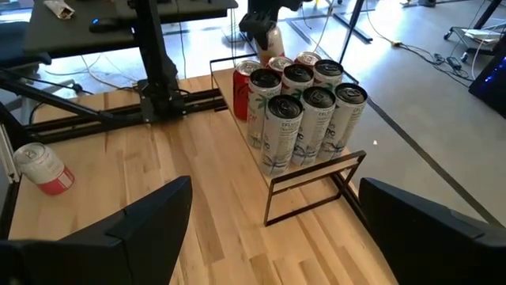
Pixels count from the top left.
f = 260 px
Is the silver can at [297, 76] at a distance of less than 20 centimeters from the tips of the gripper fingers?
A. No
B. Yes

A.

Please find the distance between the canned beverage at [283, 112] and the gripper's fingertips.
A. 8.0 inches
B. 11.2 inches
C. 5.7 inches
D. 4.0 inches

B.

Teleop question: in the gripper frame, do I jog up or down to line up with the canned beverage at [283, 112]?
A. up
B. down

B.

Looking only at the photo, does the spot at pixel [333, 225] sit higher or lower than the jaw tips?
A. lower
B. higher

A.

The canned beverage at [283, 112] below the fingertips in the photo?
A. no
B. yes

A.

